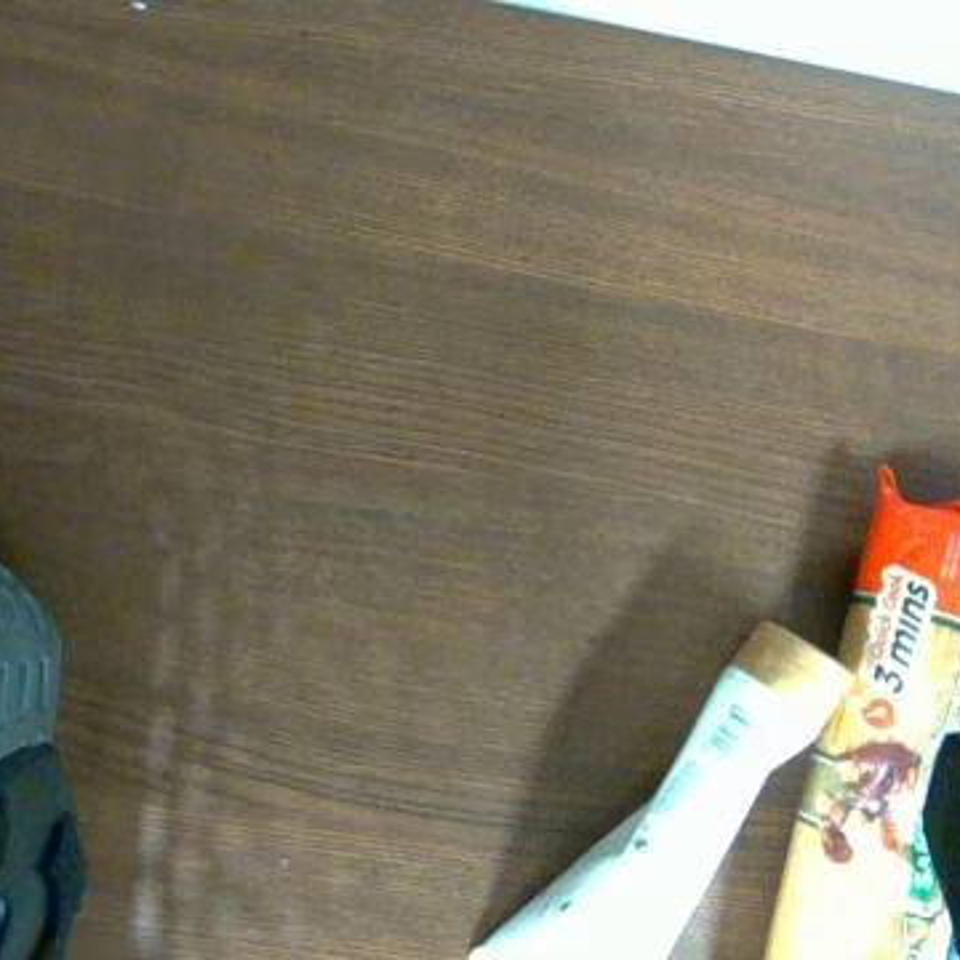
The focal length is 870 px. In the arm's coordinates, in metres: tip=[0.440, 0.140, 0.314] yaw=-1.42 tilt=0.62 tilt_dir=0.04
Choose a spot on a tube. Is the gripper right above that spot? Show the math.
Tube: at (614, 908)
Spot straight below the gripper: (452, 656)
Gap right in the picture ~ 0.072 m
Gap up in the picture ~ -0.107 m
Picture right, in the arm's axes = (cos(yaw), sin(yaw)) = (cos(-1.42), sin(-1.42)) = (0.150, -0.989)
Picture up, in the arm's axes = (-sin(yaw), cos(yaw)) = (0.989, 0.150)
Move = gap right * picture right + gap up * picture up = 0.072 * (0.150, -0.989) + (-0.107) * (0.989, 0.150) = (-0.095, -0.087) m
New position = tip + move = (0.440, 0.140) + (-0.095, -0.087) = (0.345, 0.053) m
Length of the move = sqrt((-0.095)**2 + (-0.087)**2) = 0.129 m
Lined up (within 0.02 m)? 0.129 >= 0.02, so no
